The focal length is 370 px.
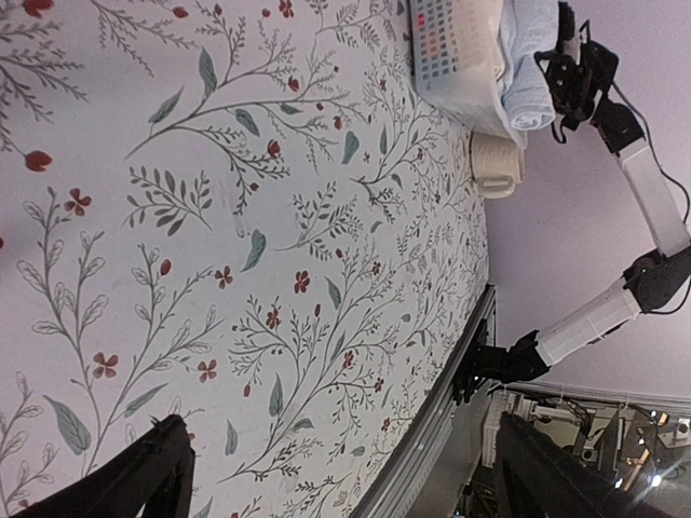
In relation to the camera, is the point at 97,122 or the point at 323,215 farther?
the point at 323,215

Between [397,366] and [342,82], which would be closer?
[342,82]

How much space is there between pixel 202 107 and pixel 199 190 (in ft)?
0.152

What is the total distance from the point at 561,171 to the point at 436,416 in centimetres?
51.2

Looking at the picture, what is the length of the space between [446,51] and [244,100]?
0.261m

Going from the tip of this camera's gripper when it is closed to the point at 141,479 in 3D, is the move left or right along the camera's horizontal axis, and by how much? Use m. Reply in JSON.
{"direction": "left", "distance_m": 0.046}

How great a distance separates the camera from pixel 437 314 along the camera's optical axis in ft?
1.614

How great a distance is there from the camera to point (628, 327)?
25.60 inches

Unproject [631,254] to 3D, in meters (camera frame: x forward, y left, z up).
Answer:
(0.596, -0.592, -0.001)

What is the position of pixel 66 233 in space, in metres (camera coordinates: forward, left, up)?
(0.127, 0.118, 0.009)

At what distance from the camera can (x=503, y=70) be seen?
34.0 centimetres

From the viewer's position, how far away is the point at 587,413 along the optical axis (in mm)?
752

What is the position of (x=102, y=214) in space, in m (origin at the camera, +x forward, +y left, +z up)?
(0.141, 0.108, 0.018)

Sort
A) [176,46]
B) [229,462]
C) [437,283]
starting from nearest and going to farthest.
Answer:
[176,46], [229,462], [437,283]

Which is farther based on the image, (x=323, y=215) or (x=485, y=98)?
(x=485, y=98)

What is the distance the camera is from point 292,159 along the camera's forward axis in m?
0.242

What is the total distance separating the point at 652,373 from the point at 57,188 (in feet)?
3.486

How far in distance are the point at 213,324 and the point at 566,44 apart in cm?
50.6

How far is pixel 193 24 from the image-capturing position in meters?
0.168

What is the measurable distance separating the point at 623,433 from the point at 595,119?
734 millimetres

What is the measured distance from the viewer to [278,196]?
0.235m

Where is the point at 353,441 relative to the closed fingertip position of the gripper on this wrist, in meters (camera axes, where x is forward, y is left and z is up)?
(0.234, -0.011, -0.132)

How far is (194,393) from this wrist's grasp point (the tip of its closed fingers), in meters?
0.127

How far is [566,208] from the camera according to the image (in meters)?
0.646

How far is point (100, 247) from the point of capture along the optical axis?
142mm

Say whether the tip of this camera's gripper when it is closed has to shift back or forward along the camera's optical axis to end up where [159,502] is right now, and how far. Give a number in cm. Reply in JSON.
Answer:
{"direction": "back", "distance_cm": 1.9}

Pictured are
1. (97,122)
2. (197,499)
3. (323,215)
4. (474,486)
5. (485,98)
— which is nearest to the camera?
(97,122)
